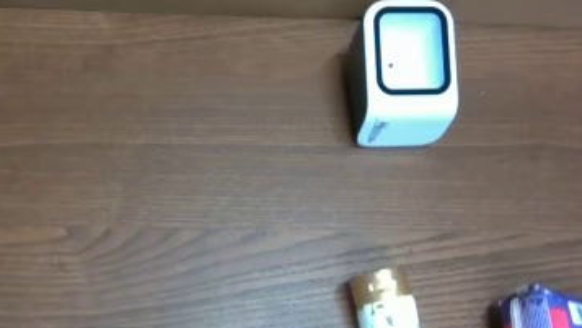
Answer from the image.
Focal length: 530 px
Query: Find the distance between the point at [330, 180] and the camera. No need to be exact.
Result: approx. 21 in
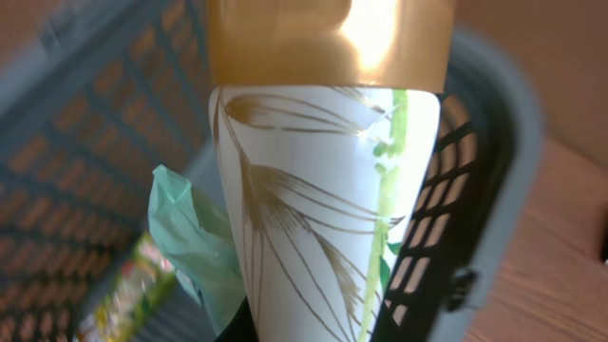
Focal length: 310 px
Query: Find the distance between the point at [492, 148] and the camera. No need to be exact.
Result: approx. 8 in
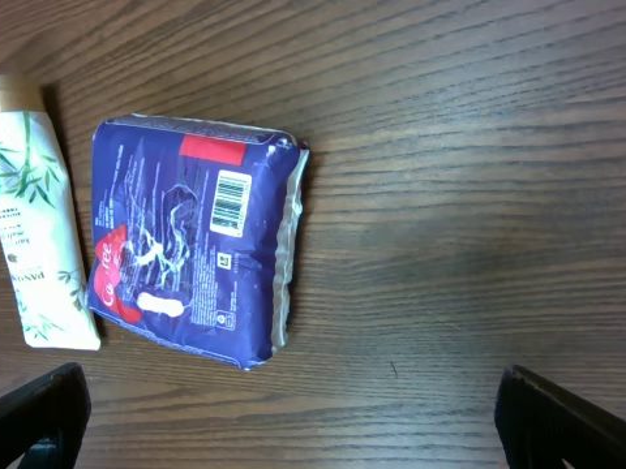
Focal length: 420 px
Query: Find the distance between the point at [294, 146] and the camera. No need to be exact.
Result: approx. 9 in
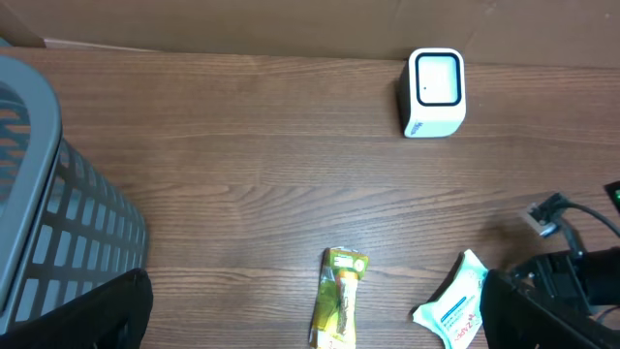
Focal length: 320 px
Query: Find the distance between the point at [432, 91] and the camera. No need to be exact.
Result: approx. 19 in
